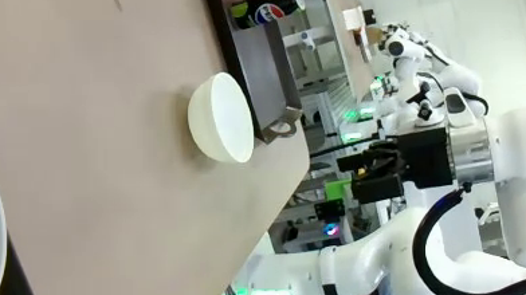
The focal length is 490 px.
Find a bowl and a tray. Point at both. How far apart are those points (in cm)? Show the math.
Bowl: pixel (218, 111), depth ~ 57.8 cm
Tray: pixel (254, 51), depth ~ 86.8 cm
Offset in the image plane ~ 14.6 cm
Depth offset = 86.8 - 57.8 = 29.0 cm
Distance = sqrt(offset in the image plane**2 + depth offset**2) = sqrt(14.6**2 + 29.0**2) = 32.5 cm
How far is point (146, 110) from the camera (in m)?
0.535
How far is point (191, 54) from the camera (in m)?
0.666
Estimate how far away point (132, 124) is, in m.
0.507
